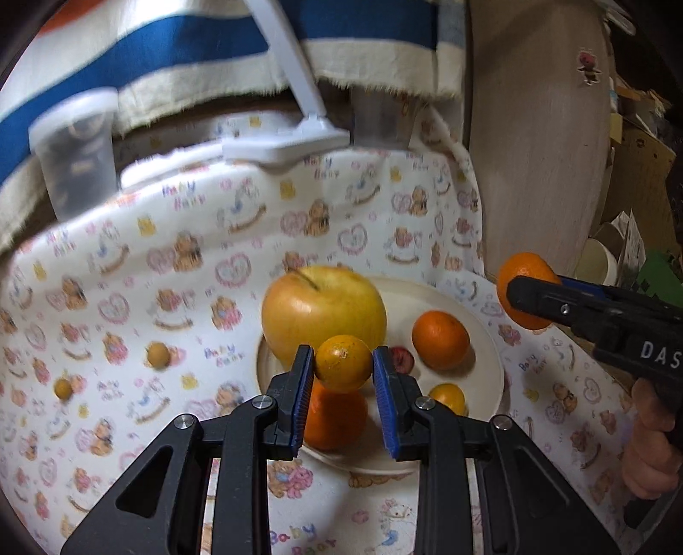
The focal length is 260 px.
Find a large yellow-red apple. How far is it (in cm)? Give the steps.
Location: (311, 305)
Endpoints: (262, 326), (381, 298)
Span in the image = √((381 - 262)² + (326 - 298)²) = 122 px
Physical span ≈ 8.2 cm
Distance from the camera = focal length × physical span / span in the image = 260 × 8.2 / 122 = 17.5 cm
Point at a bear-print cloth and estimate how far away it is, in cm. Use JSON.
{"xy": [179, 261], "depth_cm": 20.5}
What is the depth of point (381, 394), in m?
0.090
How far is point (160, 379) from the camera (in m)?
0.186
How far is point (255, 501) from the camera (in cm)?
4.0
